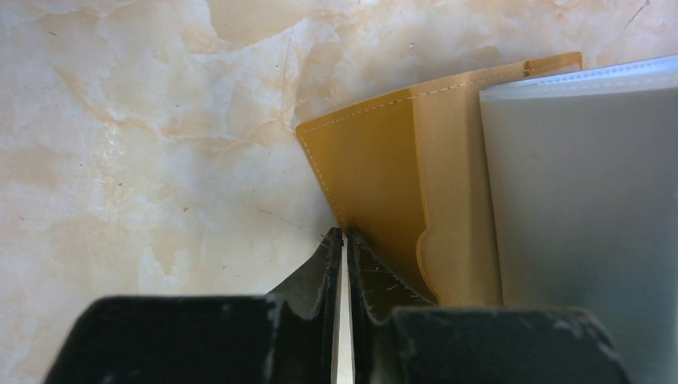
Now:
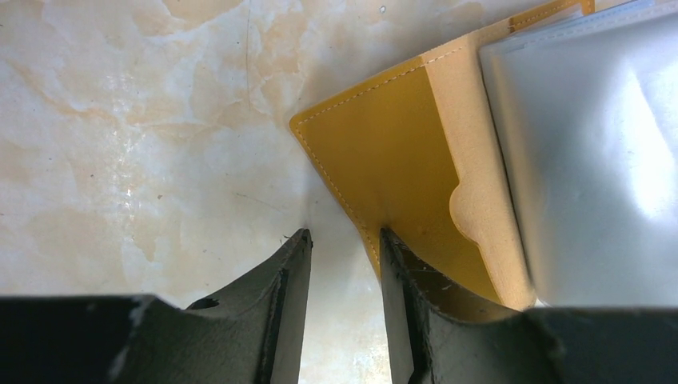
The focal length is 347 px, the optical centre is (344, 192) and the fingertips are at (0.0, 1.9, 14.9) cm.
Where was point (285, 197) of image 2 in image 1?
[307, 216]
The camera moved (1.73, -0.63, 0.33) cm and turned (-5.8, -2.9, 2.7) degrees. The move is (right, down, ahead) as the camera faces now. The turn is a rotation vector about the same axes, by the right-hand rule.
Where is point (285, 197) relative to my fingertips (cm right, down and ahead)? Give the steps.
Match in image 1: (307, 216)
Lens distortion: small
Corrected for the turn = (307, 216) rotated by (5.8, 2.9, -2.7) degrees = (325, 182)
Disparity in x = 325 - 285 = 40 px
Pixels from centre = 325 - 344 = -19 px
Depth = (focal length * move right - pixels from centre * move ahead) / disparity = (347 * 1.73 - (-19) * 0.33) / 40 = (600.31 - (-6.27)) / 40 = 606.58 / 40 = 15.2 cm
Right of the camera = (x - centre x) * depth / focal length = (285 - 344) * 15.2 / 347 = -2.6 cm
Down from the camera = (y - centre y) * depth / focal length = (197 - 192) * 15.2 / 347 = 0.2 cm
Offset = (right, down, depth) - fingertips = (-2.6, 0.2, 15.2) - (0.0, 1.9, 14.9) = (-2.6, -1.7, 0.3) cm
If I closed now, would that point be between the fingertips? maybe
